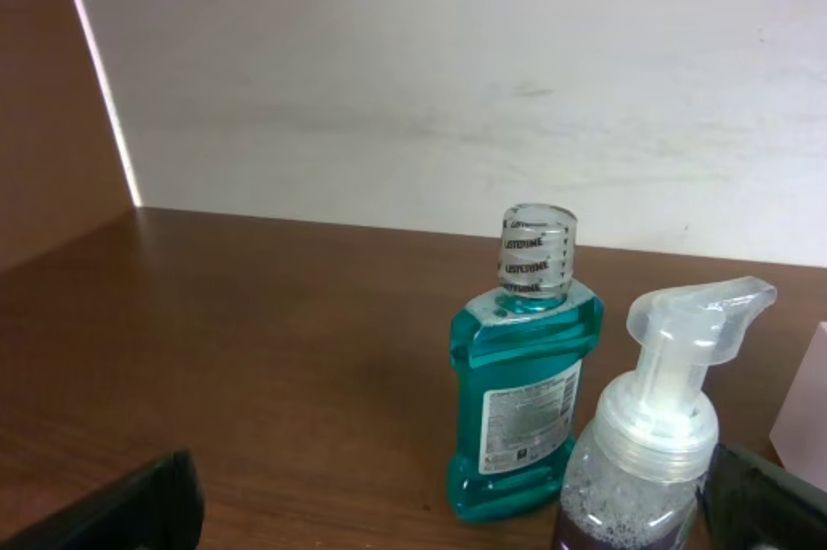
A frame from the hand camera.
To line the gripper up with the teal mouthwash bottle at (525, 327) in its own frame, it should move 0.03 meters to the right and 0.04 meters down.
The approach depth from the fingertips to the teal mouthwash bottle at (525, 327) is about 0.12 meters.
